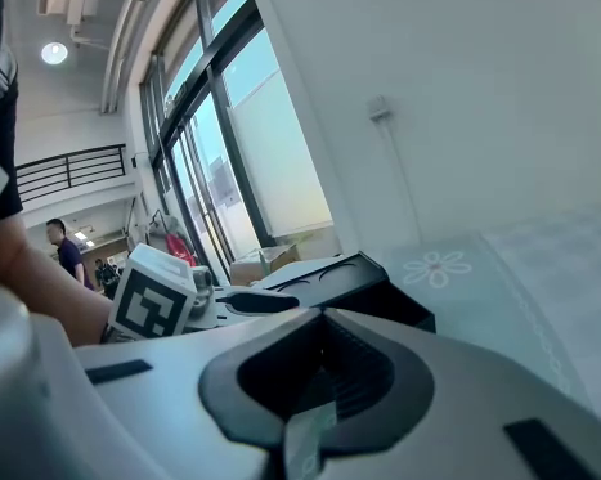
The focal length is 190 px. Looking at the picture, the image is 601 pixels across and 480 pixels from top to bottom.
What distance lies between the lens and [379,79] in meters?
0.561

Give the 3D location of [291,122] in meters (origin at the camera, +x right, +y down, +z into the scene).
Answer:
(-0.082, -0.809, 1.214)

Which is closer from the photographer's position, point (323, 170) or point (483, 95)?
point (483, 95)

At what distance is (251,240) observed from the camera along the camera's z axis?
1966 millimetres

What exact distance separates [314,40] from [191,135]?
199.0 centimetres

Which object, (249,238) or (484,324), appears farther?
(249,238)

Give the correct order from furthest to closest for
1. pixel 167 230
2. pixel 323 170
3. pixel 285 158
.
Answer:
pixel 167 230
pixel 285 158
pixel 323 170

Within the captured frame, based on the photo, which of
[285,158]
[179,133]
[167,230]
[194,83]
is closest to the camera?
[285,158]

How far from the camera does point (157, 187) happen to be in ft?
10.457

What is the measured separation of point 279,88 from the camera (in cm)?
115.9

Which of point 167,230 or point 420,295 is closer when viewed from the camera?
point 420,295

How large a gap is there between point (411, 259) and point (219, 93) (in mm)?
2019

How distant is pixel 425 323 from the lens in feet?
0.637

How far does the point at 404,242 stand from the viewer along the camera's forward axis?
75.8 centimetres

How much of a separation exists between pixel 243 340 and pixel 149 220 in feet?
13.359

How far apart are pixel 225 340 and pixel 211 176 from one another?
7.486ft

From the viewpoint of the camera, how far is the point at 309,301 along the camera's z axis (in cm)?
33.0

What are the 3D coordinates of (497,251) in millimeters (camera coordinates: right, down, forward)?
(409, 38, 290)

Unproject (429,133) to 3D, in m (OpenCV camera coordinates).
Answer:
(0.459, -0.382, 0.542)

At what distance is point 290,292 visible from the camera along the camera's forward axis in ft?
1.304

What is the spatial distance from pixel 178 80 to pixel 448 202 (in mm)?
3274

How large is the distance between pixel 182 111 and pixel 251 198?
154.3 cm

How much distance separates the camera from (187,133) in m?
2.024
